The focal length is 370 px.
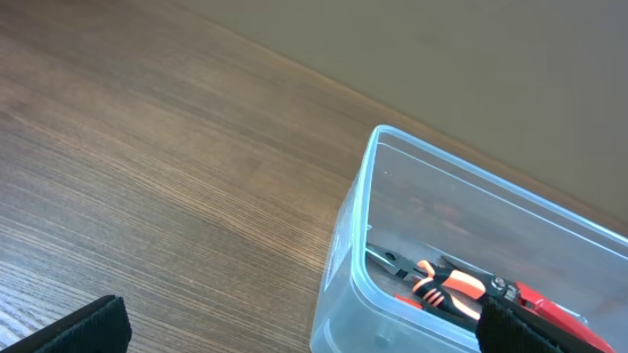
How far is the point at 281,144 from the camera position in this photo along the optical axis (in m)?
0.426

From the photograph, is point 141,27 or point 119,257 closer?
point 119,257

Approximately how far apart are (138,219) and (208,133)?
137 mm

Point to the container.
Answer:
(346, 250)

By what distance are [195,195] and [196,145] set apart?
0.230ft

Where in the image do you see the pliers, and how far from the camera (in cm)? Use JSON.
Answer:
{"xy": [449, 285], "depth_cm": 34.0}

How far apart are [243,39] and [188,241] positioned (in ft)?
1.395

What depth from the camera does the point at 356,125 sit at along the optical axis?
0.532 m

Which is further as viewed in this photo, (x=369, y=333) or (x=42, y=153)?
(x=42, y=153)

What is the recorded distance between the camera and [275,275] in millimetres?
290

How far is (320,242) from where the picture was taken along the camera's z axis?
1.098 feet

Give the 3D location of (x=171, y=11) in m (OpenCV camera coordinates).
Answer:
(-0.225, -0.260, 0.583)

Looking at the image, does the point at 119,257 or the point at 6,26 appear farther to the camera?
the point at 6,26

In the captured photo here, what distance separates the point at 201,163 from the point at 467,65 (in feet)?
1.406

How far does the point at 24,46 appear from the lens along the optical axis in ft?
1.247

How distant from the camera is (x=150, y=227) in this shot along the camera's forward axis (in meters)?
0.278

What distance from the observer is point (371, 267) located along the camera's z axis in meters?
0.336

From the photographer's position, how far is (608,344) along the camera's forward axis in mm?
364

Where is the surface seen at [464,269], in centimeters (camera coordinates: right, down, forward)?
(15.1, 9.3, 37.3)
